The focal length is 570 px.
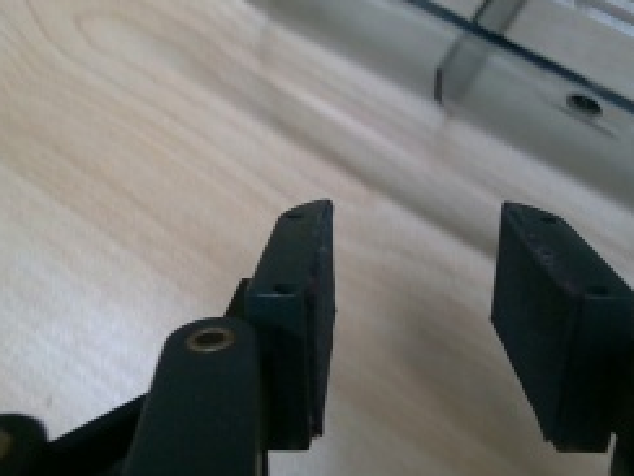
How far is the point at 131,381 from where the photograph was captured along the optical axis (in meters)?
0.14

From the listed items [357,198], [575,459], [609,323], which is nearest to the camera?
[609,323]

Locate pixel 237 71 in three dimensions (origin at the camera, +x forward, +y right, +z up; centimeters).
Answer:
(15.6, -2.1, 4.5)

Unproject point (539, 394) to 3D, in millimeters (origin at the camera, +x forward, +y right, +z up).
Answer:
(79, 32, -22)

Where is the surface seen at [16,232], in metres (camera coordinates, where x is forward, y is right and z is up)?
(0.155, -0.078, 0.001)

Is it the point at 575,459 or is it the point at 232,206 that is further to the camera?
the point at 232,206

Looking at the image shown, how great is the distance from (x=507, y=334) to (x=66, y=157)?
4.93 inches

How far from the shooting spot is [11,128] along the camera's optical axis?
0.16 m

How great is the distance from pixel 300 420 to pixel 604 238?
88 millimetres

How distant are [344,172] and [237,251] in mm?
33

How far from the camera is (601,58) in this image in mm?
137

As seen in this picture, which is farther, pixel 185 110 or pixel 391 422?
pixel 185 110

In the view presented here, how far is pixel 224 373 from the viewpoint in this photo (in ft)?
0.21

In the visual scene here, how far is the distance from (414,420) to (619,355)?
0.06 meters

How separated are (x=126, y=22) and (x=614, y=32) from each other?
135 millimetres

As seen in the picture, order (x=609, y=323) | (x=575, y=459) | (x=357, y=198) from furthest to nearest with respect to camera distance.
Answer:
(x=357, y=198)
(x=575, y=459)
(x=609, y=323)

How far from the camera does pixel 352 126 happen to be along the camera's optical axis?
0.476 feet

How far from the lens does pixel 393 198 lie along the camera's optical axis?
13.8cm

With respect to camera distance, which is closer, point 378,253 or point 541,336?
point 541,336

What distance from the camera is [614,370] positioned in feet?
0.23

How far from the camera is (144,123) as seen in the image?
0.16 m

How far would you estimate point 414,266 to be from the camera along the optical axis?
133 mm

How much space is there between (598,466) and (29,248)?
0.479 feet
